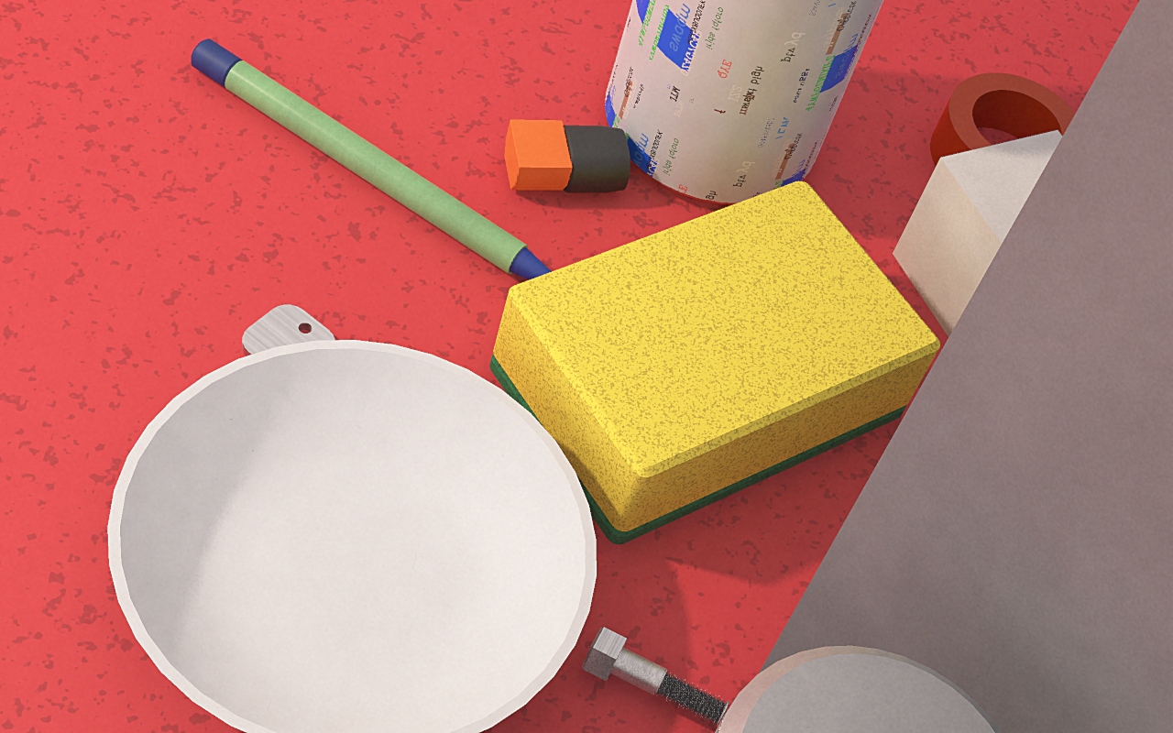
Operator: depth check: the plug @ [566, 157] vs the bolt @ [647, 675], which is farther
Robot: plug
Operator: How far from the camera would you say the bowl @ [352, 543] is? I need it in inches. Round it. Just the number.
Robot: 21
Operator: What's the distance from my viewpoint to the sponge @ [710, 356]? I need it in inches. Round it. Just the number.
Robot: 21
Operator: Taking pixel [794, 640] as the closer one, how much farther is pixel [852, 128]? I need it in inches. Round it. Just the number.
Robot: 7
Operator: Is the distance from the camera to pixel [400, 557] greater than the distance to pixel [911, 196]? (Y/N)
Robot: N
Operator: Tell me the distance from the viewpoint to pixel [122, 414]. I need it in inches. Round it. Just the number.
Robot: 21
